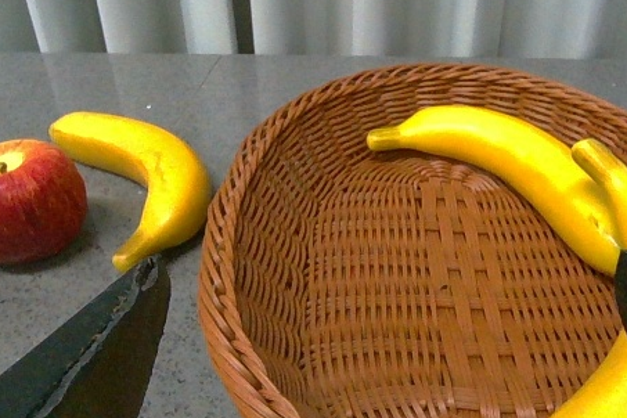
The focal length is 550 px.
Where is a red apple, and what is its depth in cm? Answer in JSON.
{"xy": [14, 200], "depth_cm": 30.0}
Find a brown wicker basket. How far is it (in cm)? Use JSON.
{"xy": [399, 317], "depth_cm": 27.9}
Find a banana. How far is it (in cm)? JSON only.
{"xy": [128, 147], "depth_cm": 38.5}
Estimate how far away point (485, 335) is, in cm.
27.0
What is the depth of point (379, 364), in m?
0.255
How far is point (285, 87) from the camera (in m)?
0.555
